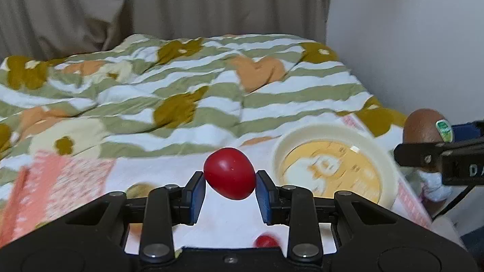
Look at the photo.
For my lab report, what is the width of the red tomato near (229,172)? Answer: roughly 34 mm
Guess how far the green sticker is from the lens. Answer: I'd estimate 151 mm.
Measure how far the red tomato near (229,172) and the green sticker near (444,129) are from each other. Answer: I'd say 175 mm.
